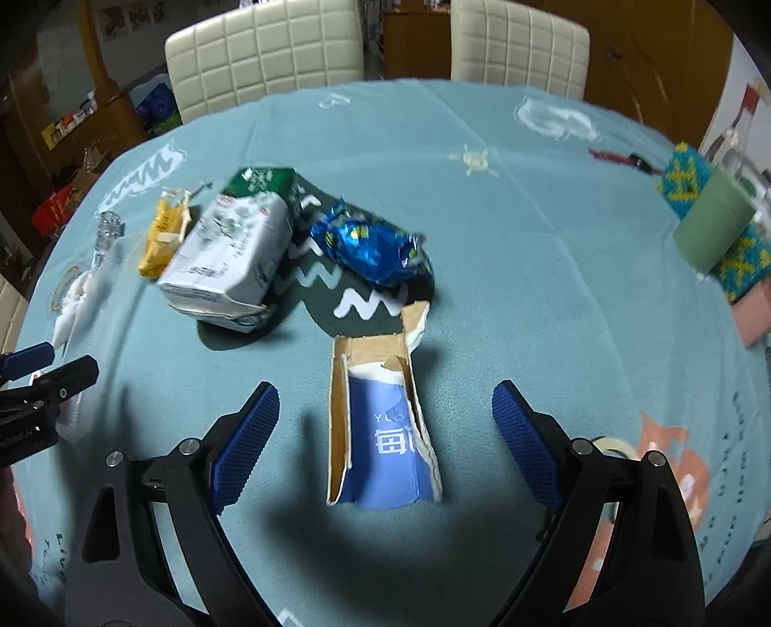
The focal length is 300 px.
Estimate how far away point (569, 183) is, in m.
0.232
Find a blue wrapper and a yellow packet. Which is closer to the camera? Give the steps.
Blue wrapper: at (381, 253), depth ≈ 13.9 cm
Yellow packet: at (172, 214), depth ≈ 19.0 cm
Comparison: 13.9 < 19.0
Closer to the camera: blue wrapper
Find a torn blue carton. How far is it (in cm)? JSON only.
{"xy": [384, 464], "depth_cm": 11.9}
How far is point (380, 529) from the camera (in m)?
0.105
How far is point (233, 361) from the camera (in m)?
0.148
